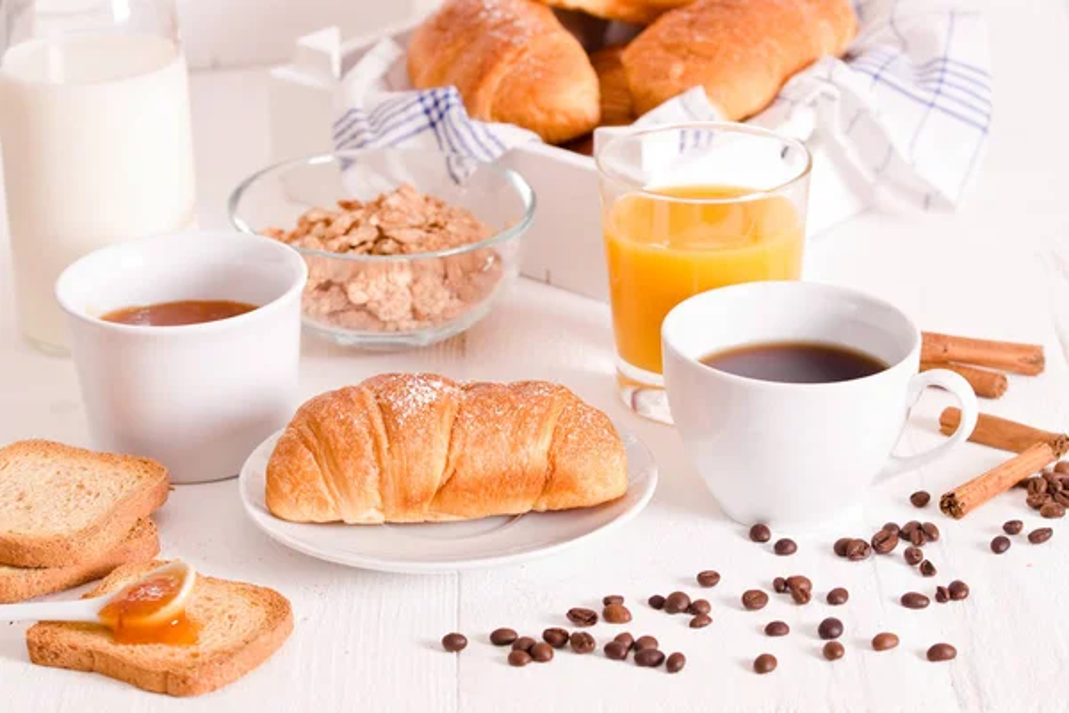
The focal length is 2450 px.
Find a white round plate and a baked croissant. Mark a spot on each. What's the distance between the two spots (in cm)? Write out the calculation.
White round plate: at (449, 533), depth: about 89.5 cm
Baked croissant: at (442, 453), depth: about 88.8 cm
Difference in the image plane: about 3.0 cm
Depth difference = 89.5 - 88.8 = 0.7 cm
Distance = sqrt(difference in the image plane^2 + depth difference^2) = sqrt(3.0^2 + 0.7^2) = 3.1 cm
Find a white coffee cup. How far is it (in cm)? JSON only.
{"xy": [797, 421], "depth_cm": 88.1}
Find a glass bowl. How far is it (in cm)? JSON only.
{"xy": [403, 273], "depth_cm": 102.7}
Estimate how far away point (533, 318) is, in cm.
109.6
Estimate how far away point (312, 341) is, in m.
1.071
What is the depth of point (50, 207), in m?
1.018
